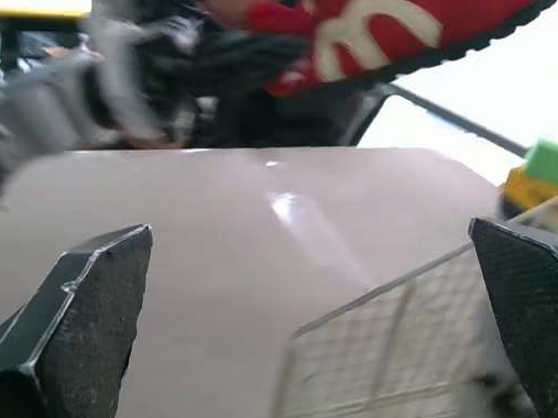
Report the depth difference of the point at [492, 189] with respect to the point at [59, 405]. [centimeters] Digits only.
71.9
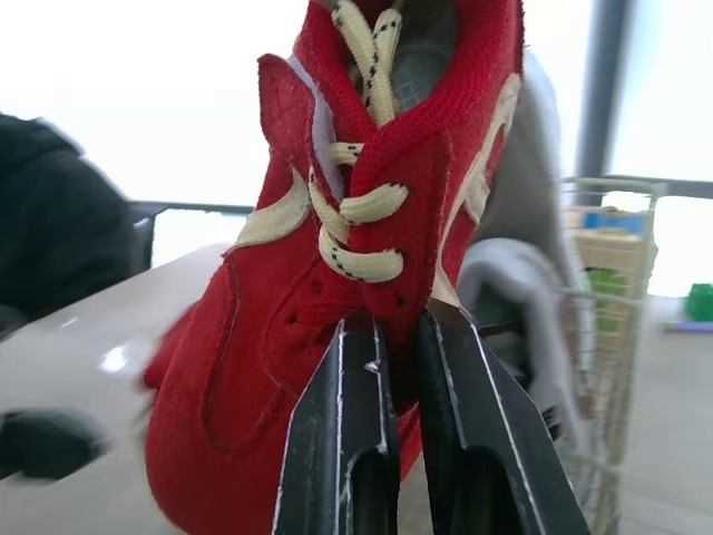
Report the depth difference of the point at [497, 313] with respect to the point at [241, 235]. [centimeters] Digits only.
8.1
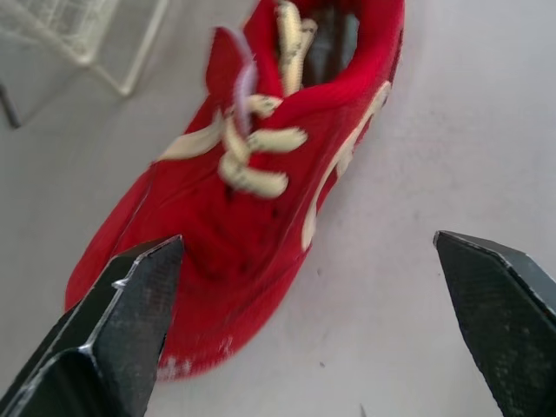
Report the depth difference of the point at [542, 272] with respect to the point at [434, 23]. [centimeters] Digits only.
-8.2
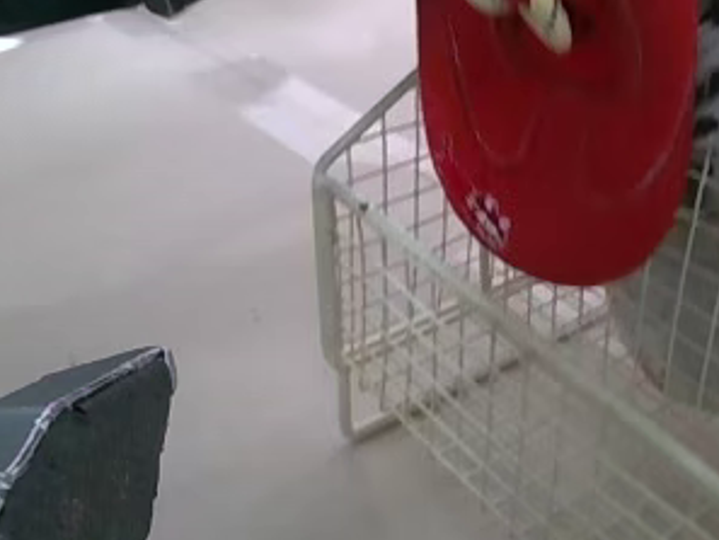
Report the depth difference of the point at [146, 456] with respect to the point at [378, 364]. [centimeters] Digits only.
-27.2
